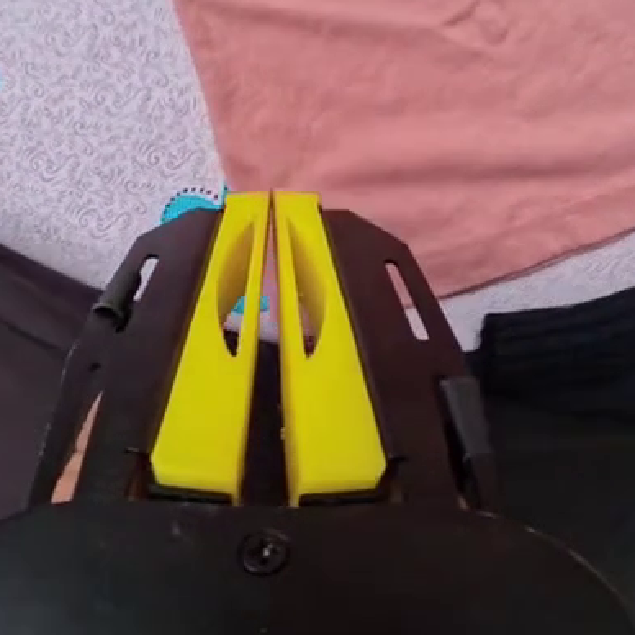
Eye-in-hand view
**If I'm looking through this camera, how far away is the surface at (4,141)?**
about 7.6 in

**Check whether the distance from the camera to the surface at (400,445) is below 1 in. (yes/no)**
no

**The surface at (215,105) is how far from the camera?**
about 7.7 in

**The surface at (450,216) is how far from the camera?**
about 9.1 in

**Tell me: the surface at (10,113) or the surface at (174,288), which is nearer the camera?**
the surface at (174,288)

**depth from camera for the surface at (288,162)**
about 8.4 in

